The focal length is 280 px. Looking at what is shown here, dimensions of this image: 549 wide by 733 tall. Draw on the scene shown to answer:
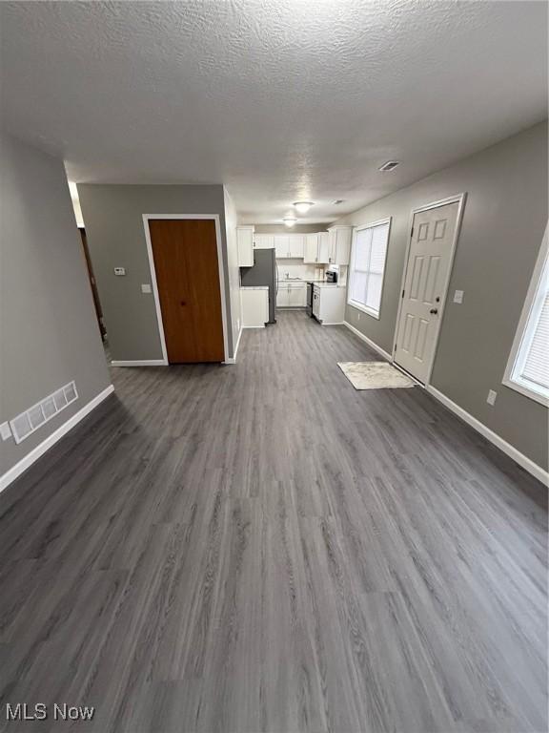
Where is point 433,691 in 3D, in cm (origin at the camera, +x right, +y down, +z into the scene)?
(60, 122, 105)

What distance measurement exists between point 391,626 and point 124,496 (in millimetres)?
1731

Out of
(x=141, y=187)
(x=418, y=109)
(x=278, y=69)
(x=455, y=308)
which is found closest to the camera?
(x=278, y=69)

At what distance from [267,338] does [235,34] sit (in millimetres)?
4597

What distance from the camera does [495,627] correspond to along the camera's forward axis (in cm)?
124

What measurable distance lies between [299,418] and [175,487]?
1.35 meters

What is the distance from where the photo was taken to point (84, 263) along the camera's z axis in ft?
9.89

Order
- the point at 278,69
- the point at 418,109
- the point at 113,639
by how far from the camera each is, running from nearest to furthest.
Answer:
1. the point at 113,639
2. the point at 278,69
3. the point at 418,109

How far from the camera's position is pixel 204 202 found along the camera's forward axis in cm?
372

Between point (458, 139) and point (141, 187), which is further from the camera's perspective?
point (141, 187)

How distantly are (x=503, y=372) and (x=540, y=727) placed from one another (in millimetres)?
2103

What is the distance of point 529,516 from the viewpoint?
1.78m

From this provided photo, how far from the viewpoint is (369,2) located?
109cm

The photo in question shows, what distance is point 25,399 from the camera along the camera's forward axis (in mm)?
2219

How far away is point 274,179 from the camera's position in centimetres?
350

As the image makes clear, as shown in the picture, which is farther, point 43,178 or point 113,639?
point 43,178

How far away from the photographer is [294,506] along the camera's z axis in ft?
6.12

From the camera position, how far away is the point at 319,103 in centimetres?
178

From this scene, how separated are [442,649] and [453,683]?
0.10m

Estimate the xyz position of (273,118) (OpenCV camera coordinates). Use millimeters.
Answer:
(-10, -1742, 1968)

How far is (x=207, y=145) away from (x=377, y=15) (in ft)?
5.43

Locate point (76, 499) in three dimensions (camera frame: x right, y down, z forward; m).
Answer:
(-1.36, 0.91, 1.92)
